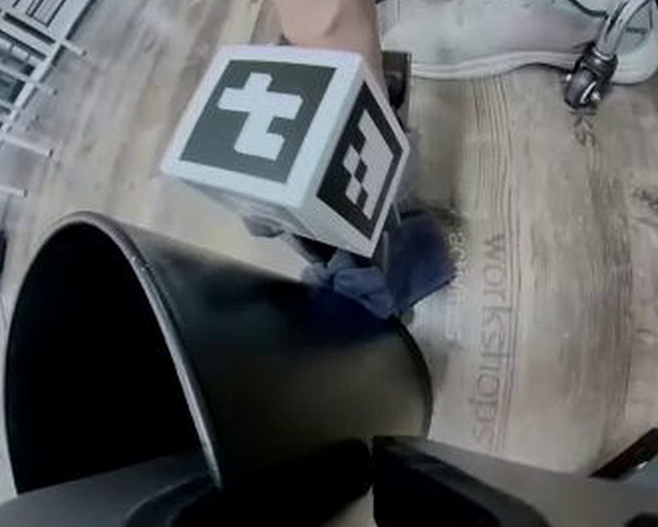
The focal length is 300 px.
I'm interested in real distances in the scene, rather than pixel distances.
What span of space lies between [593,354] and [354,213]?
25.4 centimetres

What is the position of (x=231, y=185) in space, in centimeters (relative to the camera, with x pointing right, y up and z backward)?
(-3.5, 2.8, -10.3)

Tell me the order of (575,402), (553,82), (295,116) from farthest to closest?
1. (553,82)
2. (575,402)
3. (295,116)

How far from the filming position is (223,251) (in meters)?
0.402

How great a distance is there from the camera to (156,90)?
0.619m

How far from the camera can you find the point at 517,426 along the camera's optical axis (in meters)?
0.218

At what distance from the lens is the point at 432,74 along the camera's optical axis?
317mm

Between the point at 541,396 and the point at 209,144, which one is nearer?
the point at 209,144

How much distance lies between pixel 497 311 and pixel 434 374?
84 mm

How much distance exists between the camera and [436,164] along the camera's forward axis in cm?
30.2

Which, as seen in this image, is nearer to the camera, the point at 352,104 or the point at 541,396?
the point at 352,104

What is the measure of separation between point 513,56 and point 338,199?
32.6 cm

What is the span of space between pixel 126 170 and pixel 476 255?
704 mm

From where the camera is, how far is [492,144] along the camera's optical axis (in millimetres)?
280

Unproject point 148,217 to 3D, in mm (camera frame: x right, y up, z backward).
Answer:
(-333, 89, -507)

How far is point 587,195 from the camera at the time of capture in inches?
9.06

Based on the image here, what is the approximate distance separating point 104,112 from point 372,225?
1.048 metres

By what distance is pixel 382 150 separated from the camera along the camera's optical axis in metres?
0.128

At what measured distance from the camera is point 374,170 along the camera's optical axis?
12.7cm

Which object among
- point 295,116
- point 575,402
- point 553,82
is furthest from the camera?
point 553,82

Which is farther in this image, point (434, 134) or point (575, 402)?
point (434, 134)

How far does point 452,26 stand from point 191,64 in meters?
0.553

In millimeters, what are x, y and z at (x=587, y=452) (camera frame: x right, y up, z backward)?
(230, -163, -185)
